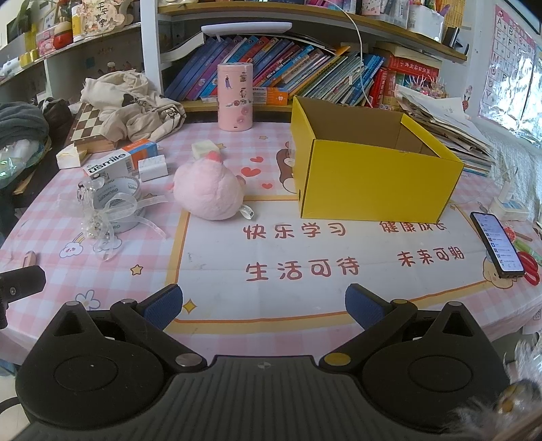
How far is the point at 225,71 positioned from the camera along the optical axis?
47.9 cm

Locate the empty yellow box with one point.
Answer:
(369, 176)

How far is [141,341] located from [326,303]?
222mm

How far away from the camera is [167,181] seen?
0.41m

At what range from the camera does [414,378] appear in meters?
0.04

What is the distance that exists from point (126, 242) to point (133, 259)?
0.04m

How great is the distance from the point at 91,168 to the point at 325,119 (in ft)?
1.47

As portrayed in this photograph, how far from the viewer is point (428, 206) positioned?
330mm

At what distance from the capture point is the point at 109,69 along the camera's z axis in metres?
0.55

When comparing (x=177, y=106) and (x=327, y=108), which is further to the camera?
(x=177, y=106)

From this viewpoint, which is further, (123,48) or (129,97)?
(123,48)

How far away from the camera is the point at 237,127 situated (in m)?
0.57

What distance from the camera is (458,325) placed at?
0.211ft

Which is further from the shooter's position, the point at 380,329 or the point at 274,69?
the point at 274,69

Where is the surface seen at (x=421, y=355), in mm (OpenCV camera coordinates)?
(42, 34, 50)

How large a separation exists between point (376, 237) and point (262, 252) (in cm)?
16.1

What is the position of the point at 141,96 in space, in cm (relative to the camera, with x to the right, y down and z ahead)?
(-29.1, -31.4, 50.4)

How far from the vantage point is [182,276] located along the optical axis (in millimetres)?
271
